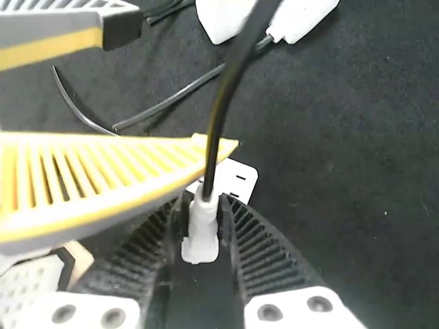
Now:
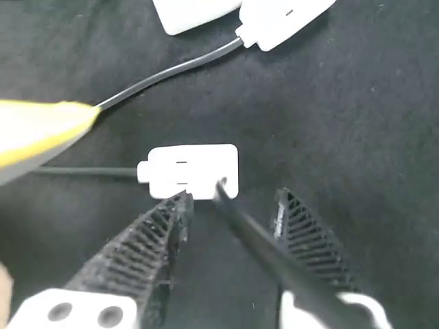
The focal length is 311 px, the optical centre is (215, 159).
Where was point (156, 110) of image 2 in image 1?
[209, 100]
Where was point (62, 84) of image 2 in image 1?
[137, 92]
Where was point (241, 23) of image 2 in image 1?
[269, 27]
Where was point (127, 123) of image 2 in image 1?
[187, 114]
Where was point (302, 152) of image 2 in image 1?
[338, 118]
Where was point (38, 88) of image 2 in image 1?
[119, 97]
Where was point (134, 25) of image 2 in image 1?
[188, 42]
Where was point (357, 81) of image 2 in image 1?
[373, 55]
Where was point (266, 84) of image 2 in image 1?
[296, 68]
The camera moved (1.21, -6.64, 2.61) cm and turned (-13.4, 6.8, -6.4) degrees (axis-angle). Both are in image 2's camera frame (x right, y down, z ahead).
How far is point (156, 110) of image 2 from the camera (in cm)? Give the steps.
Same point in image 1: (209, 100)
Lens distortion: small
Corrected for the turn = (209, 100) rotated by (13.4, -6.8, 6.4) degrees = (181, 16)
Disparity in y = 16 - 110 = -94 px
Pixels from centre = 16 - 159 = -143 px
Depth = (focal length * move down - pixels from centre * move ahead) / disparity = (311 * (-6.64) - (-143) * 2.61) / (-94) = (-2065.04 - (-373.23)) / (-94) = -1691.81 / (-94) = 18.0 cm
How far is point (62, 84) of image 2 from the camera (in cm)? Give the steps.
Same point in image 1: (137, 92)
Lens distortion: small
Corrected for the turn = (137, 92) rotated by (13.4, -6.8, 6.4) degrees = (101, -6)
Disparity in y = -6 - 84 = -90 px
Pixels from centre = -6 - 159 = -165 px
Depth = (focal length * move down - pixels from centre * move ahead) / disparity = (311 * (-6.64) - (-165) * 2.61) / (-90) = (-2065.04 - (-430.65)) / (-90) = -1634.39 / (-90) = 18.2 cm
